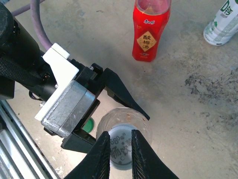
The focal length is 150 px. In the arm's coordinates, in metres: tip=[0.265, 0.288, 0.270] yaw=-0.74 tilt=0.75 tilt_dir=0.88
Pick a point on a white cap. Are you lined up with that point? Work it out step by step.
White cap: at (121, 148)
Where the gripper would land if lowered straight down: (121, 137)
Offset right in the picture ≈ 0.000 m
Offset up in the picture ≈ -0.007 m
Picture right, in the arm's axes = (cos(yaw), sin(yaw)) = (cos(-0.74), sin(-0.74)) = (0.738, -0.674)
Picture up, in the arm's axes = (-sin(yaw), cos(yaw)) = (0.674, 0.738)
Move = offset right × picture right + offset up × picture up = 0.000 × (0.738, -0.674) + (-0.007) × (0.674, 0.738) = (-0.005, -0.005) m
Goal = tip + move = (0.265, 0.288) + (-0.005, -0.005) = (0.260, 0.283) m
Length of the move = √((-0.005)² + (-0.005)²) = 0.007 m
Lined up (within 0.02 m)? 0.007 < 0.02, so yes
